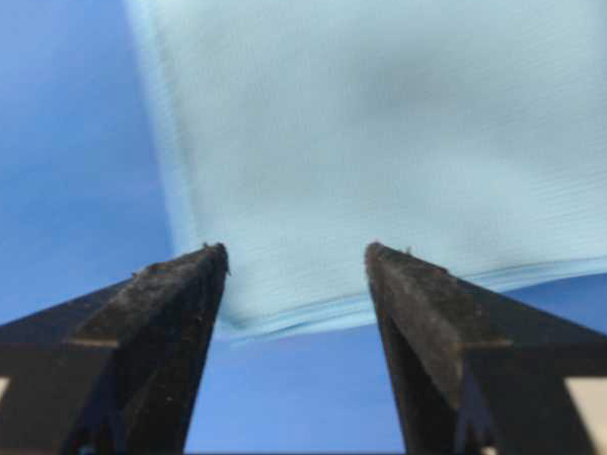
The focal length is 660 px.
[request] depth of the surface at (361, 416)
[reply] 23.1 centimetres
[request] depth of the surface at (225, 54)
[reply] 23.8 centimetres
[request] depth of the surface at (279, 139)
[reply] 23.4 centimetres
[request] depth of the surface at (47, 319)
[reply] 9.9 centimetres
